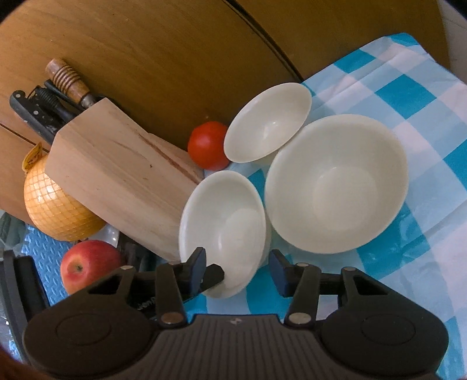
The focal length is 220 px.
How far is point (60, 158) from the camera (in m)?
0.17
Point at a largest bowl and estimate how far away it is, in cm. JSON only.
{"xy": [336, 184], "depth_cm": 18.4}
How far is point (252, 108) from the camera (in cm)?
25.8
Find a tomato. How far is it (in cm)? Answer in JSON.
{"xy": [207, 145], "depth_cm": 27.5}
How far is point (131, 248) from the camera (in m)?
0.25
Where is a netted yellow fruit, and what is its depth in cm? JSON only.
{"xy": [55, 210], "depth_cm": 21.4}
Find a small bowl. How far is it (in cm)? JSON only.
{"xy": [268, 123], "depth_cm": 25.8}
